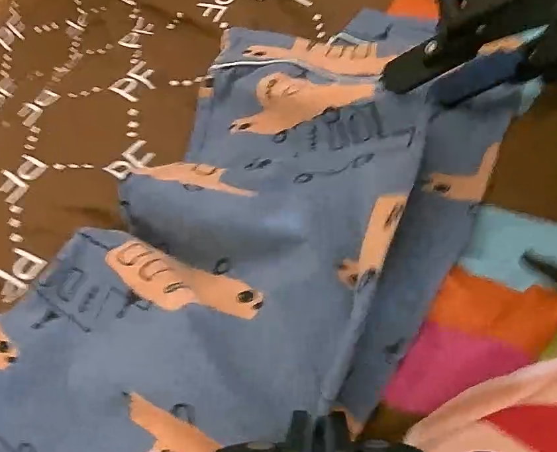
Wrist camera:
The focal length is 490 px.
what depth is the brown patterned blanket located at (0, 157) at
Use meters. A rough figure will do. 0.30 m.
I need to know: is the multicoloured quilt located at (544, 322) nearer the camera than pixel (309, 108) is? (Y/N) Y.
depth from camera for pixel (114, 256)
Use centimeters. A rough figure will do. 23 cm.
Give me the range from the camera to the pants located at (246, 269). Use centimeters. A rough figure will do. 22 cm.
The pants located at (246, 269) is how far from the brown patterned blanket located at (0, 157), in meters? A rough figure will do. 0.21 m.
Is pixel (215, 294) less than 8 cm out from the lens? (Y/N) N.
